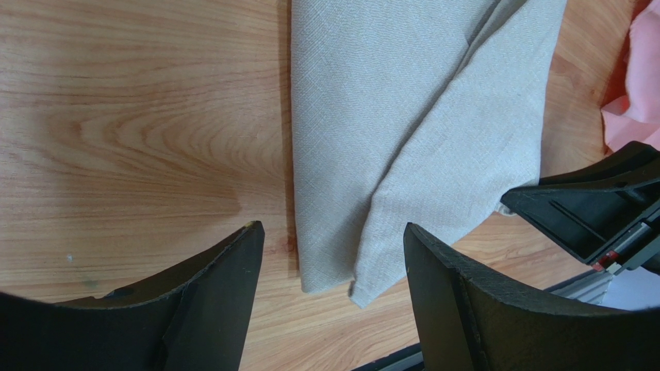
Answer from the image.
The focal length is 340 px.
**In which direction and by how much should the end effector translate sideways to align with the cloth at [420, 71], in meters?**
right 0.050m

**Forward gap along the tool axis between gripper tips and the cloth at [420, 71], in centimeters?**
roughly 9.6cm

